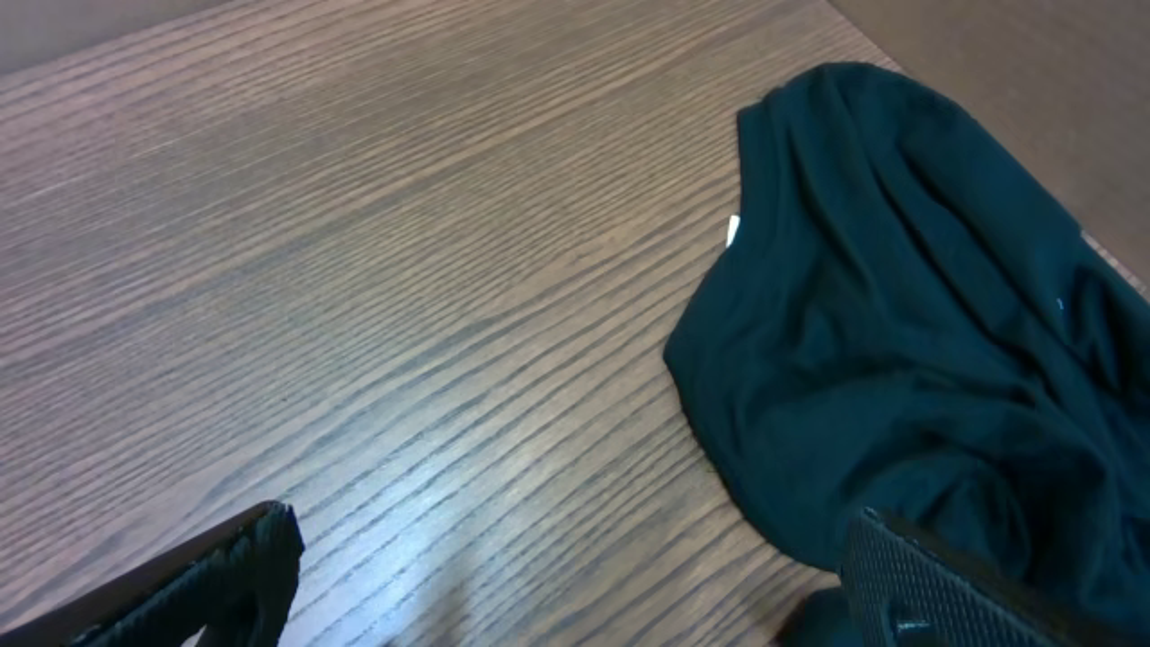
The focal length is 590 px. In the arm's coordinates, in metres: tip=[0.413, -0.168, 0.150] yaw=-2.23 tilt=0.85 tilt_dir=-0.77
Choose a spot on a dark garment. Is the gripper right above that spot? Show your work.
Dark garment: pixel (908, 356)
Where the gripper would land: (522, 558)
Error right in the image ≈ 0.176 m
Error up in the image ≈ 0.090 m
Image right, in the arm's axes = (cos(yaw), sin(yaw)) = (cos(-2.23), sin(-2.23)) = (-0.612, -0.790)
Image up, in the arm's axes = (-sin(yaw), cos(yaw)) = (0.790, -0.612)
Move = error right · image right + error up · image up = 0.176 · (-0.612, -0.790) + 0.090 · (0.790, -0.612) = (-0.037, -0.194) m
Goal = tip + move = (0.413, -0.168) + (-0.037, -0.194) = (0.376, -0.362) m
Length of the move = √((-0.037)² + (-0.194)²) = 0.197 m
Lined up (within 0.02 m)? 0.197 ≥ 0.02, so no
